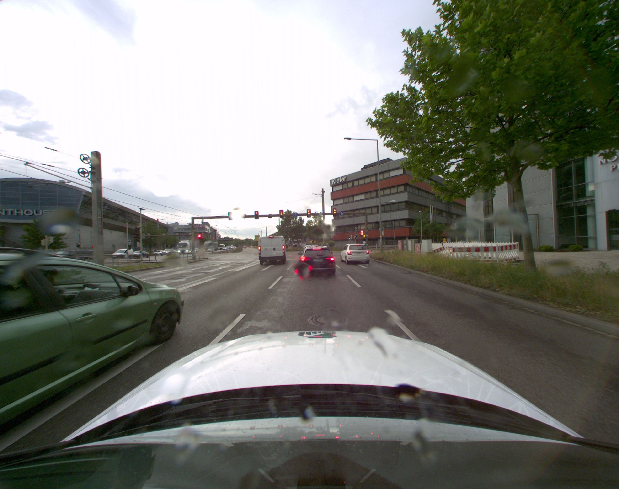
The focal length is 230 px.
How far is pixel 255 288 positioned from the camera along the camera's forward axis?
8.07m

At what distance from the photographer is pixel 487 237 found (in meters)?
25.1

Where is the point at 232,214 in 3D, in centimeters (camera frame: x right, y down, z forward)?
(-1012, -351, 2880)

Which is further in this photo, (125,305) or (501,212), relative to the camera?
(501,212)

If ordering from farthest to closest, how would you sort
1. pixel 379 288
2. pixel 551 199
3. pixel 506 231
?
pixel 506 231 → pixel 551 199 → pixel 379 288

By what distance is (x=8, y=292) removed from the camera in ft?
6.18

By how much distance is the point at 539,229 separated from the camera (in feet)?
63.4

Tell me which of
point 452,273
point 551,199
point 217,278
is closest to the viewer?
point 452,273

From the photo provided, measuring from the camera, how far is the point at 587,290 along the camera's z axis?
4.79m

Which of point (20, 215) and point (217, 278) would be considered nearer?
point (217, 278)

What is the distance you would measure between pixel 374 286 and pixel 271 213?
2346cm

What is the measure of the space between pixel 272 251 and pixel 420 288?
12.3 meters

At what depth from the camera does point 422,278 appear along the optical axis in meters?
9.46

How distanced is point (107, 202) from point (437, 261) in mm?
84757

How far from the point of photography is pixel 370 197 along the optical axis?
5906 centimetres

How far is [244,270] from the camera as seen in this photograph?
13.6m

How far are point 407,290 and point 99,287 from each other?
7.01 meters

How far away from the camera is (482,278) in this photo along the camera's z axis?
7.25 m

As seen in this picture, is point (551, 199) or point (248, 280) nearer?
point (248, 280)

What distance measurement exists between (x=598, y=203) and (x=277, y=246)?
22.3 meters

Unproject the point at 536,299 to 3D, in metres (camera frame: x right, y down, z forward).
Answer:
(5.17, 1.28, 5.39)

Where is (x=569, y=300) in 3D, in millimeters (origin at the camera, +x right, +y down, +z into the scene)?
(5370, 1197, 4869)

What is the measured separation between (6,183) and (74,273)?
81056mm
